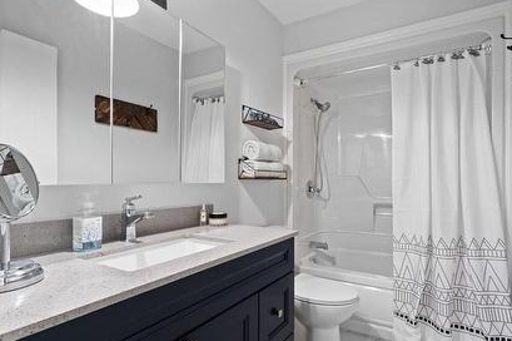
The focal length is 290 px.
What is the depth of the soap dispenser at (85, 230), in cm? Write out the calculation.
Edge pixels: (87, 201), (87, 251)
Real size ≈ 17.7 cm
Apparent size = 251 - 201 = 50 px
Depth = focal length × real size / apparent size = 290 × 17.7 / 50 = 102.7 cm
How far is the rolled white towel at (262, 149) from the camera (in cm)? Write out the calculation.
Edge pixels: (242, 148), (282, 155)
Real size ≈ 27.1 cm
Apparent size = √((282 - 242)² + (155 - 148)²) = 41 px
Depth = focal length × real size / apparent size = 290 × 27.1 / 41 = 191.7 cm
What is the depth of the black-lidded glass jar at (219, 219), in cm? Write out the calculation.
Edge pixels: (208, 218), (227, 218)
Real size ≈ 11.5 cm
Apparent size = 227 - 208 = 19 px
Depth = focal length × real size / apparent size = 290 × 11.5 / 19 = 175.5 cm
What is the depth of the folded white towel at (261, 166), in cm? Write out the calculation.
Edge pixels: (246, 164), (283, 166)
Real size ≈ 24.6 cm
Apparent size = √((283 - 246)² + (166 - 164)²) = 37 px
Depth = focal length × real size / apparent size = 290 × 24.6 / 37 = 192.8 cm
